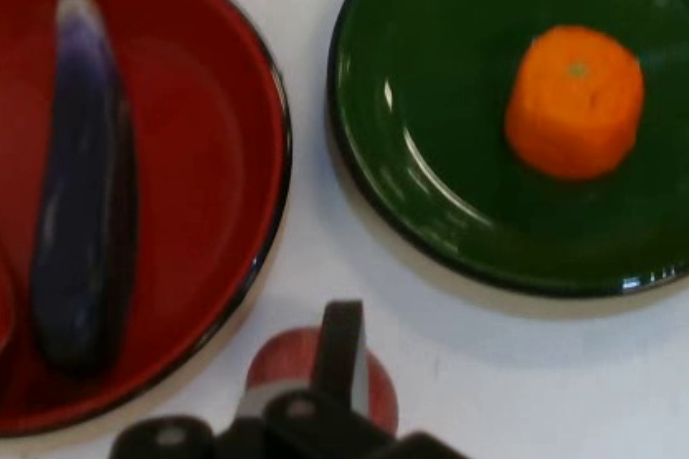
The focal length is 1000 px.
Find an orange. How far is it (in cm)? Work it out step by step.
Position in the image: (572, 116)
Edge pixels: (555, 175), (599, 31)
Size in the image = √((599 - 555)² + (175 - 31)²) = 151 px
Actual size ≈ 6.9 cm
Distance from the camera = focal length · actual size / size in the image = 1000 · 6.9 / 151 = 45.7 cm
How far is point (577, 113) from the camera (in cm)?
43.9
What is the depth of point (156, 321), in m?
0.47
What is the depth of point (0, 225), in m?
0.50
